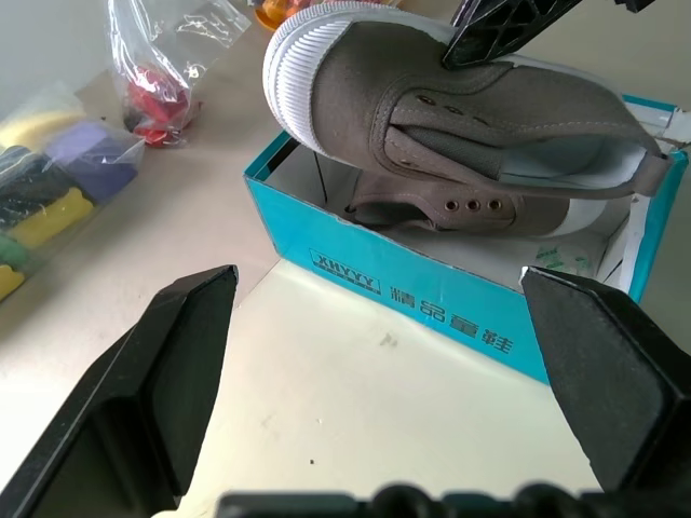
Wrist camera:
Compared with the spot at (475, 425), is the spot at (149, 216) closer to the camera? No
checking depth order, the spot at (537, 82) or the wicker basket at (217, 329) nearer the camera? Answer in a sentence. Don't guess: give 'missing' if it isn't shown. missing
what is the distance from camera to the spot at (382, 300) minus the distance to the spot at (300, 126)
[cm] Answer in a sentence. The depth of the spot at (382, 300) exceeds that of the spot at (300, 126) by 9.8 cm.
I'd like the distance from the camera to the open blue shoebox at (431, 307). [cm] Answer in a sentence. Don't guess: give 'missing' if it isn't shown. In camera coordinates, the open blue shoebox at (431, 307) has a depth of 26.0 cm.
